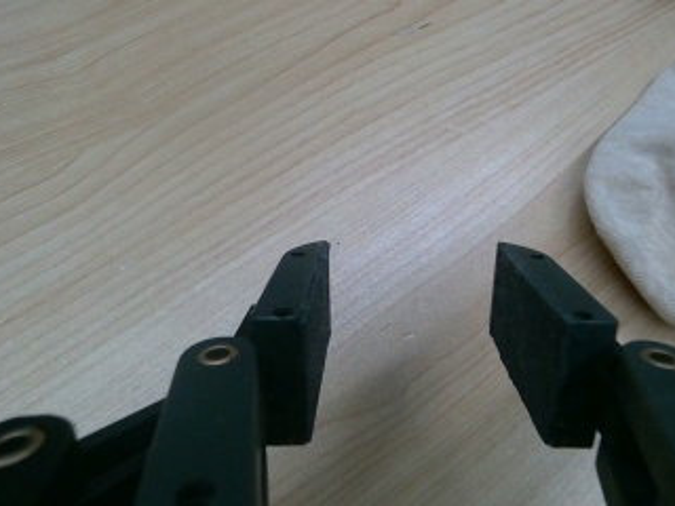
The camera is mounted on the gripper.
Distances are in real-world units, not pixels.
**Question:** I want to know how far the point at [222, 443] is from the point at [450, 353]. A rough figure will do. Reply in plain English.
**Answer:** Looks like 4 inches.

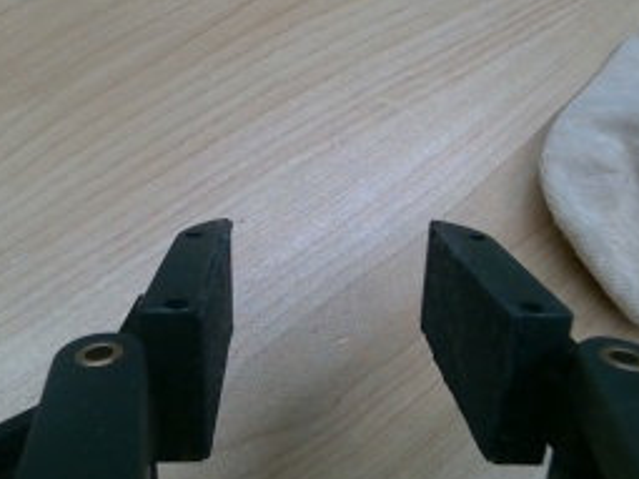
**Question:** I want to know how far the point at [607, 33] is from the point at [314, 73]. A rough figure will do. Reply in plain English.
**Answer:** Looks like 4 inches.

